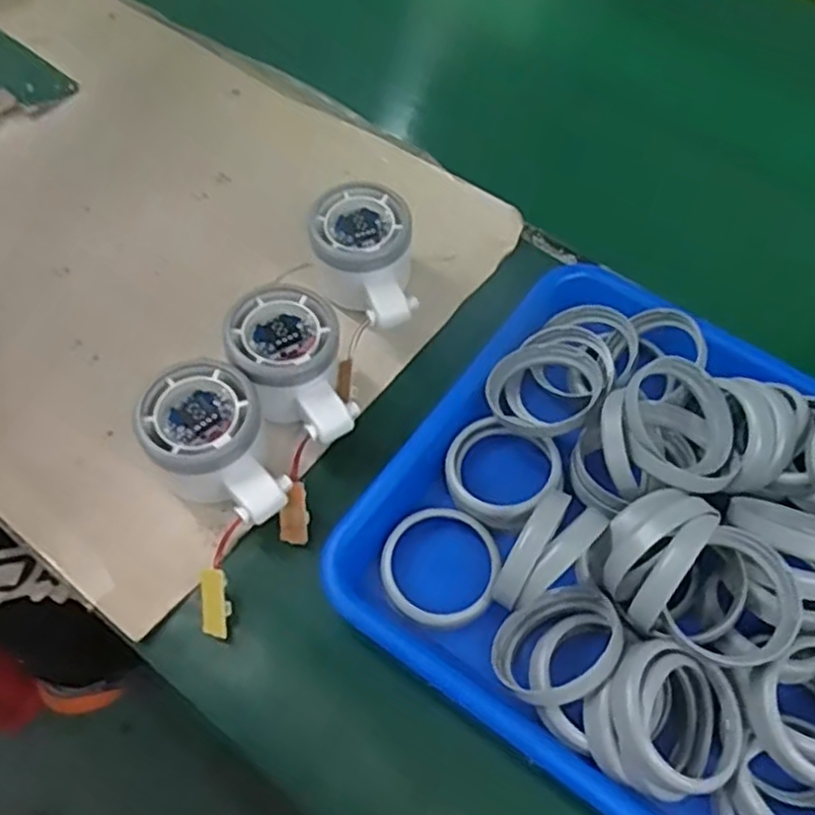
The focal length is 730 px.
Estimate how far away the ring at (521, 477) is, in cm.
36.6
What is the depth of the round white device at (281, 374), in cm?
37.8
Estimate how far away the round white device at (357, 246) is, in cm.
42.2
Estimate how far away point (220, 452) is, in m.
0.328
